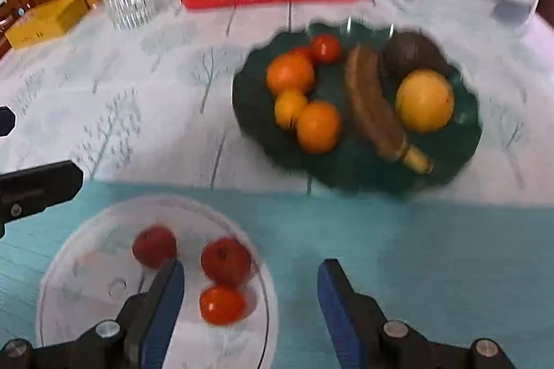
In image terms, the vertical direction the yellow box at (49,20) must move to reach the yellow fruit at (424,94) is down.
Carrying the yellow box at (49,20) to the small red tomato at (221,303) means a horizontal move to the right in the frame.
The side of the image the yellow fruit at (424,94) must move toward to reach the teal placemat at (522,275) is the right.
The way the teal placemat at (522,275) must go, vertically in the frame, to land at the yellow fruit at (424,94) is up.
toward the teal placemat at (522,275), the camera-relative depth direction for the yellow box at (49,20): closer
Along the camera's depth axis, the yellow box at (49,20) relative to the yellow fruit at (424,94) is farther.
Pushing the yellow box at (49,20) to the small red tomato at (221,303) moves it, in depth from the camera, closer
